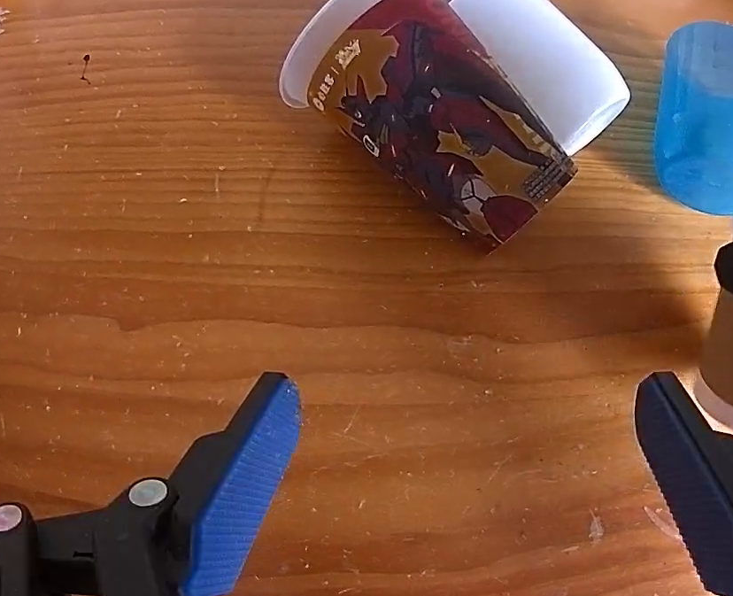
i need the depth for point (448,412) 8.8 inches
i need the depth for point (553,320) 9.4 inches
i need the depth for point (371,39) 7.5 inches
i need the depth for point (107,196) 9.7 inches
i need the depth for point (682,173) 9.1 inches
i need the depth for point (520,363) 9.1 inches
